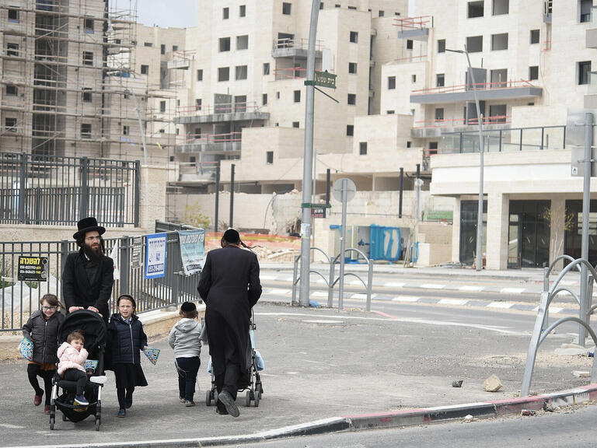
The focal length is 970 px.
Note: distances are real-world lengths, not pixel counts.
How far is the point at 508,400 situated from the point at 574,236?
37.2 metres

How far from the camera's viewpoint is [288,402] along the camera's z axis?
33.0ft

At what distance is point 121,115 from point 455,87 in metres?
26.6

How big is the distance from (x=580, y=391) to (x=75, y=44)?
68.2m

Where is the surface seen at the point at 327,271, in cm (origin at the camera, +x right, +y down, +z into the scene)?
(124, 200, 4130)

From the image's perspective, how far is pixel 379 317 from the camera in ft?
68.1

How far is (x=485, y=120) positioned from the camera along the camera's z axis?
244ft

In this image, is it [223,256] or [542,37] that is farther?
[542,37]

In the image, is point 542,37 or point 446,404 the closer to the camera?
point 446,404

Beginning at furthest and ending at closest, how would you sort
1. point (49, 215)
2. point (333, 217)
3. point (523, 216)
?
point (333, 217), point (523, 216), point (49, 215)

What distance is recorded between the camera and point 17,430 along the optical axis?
8469mm

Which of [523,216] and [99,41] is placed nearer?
[523,216]

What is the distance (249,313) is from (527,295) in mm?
20198

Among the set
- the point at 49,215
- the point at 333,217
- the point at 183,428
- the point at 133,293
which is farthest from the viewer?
the point at 333,217

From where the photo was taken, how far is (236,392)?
369 inches

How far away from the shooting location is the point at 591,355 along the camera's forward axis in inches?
546

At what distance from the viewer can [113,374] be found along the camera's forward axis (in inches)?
473

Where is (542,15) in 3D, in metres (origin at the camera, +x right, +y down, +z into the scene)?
(18.09, -15.45, 72.25)

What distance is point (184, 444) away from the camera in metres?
8.02

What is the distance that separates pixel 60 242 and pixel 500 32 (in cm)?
6505

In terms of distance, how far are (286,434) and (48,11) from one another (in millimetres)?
68339

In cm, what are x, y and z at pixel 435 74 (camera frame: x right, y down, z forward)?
(1129, -1232, 8014)

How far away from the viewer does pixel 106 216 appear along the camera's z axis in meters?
21.4
